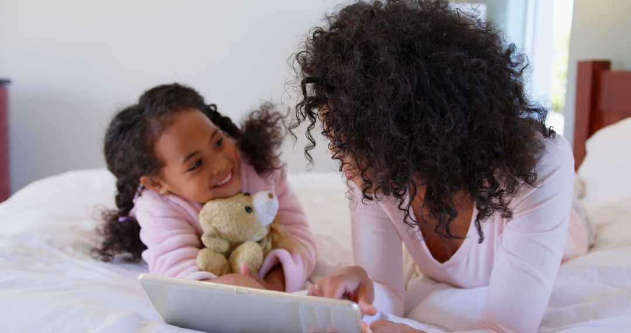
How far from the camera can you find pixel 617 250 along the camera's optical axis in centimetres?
107

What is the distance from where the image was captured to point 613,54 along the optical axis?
77.6 inches

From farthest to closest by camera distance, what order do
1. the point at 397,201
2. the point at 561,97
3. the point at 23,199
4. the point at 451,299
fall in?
1. the point at 561,97
2. the point at 23,199
3. the point at 451,299
4. the point at 397,201

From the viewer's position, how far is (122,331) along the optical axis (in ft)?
2.49

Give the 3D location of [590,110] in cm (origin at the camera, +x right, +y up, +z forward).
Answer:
(99, 20, 204)

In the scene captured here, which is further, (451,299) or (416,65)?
(451,299)

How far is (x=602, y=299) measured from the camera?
90cm

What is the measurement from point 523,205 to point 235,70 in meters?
2.10

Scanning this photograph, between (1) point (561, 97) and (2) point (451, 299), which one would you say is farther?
(1) point (561, 97)

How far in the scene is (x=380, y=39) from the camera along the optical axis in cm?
68

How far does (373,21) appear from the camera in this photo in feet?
2.33

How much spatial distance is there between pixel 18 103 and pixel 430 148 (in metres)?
2.70

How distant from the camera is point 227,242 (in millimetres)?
1100

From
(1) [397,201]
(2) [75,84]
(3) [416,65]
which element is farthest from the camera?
(2) [75,84]

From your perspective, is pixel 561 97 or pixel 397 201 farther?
pixel 561 97

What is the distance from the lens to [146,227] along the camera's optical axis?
114 cm

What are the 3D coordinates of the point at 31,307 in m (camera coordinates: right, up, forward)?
(-0.41, -0.20, 0.82)

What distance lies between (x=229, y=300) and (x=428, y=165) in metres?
0.29

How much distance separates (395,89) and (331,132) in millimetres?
107

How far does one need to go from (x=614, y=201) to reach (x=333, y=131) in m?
1.00

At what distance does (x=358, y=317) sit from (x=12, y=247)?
84cm

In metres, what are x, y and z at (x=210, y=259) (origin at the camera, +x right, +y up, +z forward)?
(-0.19, -0.17, 1.05)

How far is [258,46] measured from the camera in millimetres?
2666
